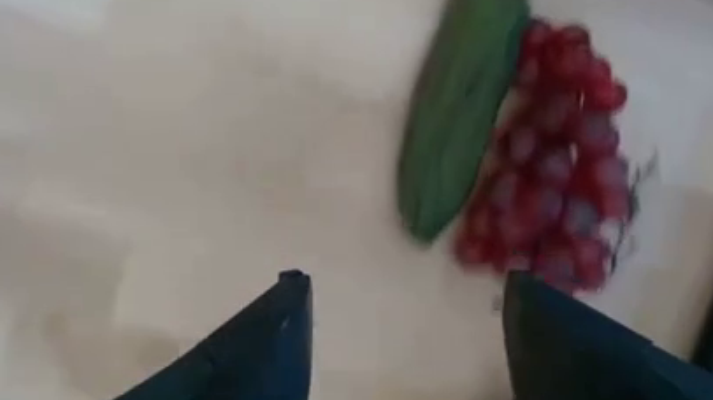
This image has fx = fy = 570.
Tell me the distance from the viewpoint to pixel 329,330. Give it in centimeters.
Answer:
~28.7 centimeters
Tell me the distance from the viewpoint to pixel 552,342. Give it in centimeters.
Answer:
~8.2 centimeters
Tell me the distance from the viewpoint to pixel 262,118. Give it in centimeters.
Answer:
~26.8 centimeters
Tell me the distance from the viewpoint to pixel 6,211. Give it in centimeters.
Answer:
~26.4 centimeters
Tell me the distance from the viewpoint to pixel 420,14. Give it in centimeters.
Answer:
~26.7 centimeters
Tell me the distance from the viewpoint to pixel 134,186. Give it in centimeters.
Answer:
~26.8 centimeters
